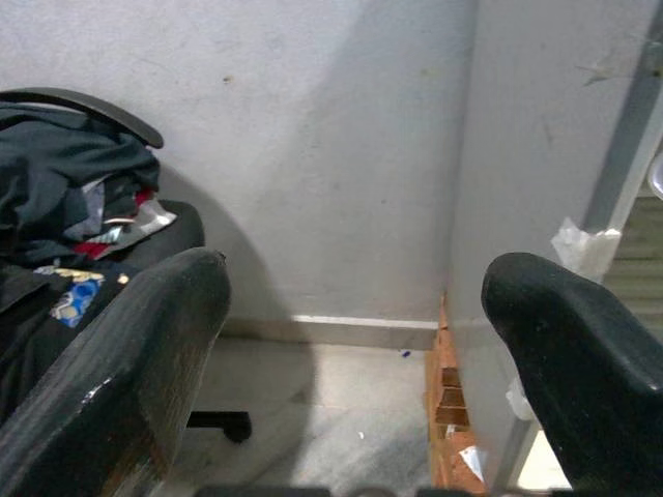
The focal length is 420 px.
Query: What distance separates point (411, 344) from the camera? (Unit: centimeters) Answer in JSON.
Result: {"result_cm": 101.7}
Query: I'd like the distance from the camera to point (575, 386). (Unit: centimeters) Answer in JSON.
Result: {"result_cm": 6.9}
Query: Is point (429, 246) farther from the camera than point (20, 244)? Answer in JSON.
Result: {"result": true}
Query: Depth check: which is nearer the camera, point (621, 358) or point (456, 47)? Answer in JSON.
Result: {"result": "point (621, 358)"}
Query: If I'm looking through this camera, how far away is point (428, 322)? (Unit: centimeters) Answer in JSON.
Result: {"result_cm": 98.0}
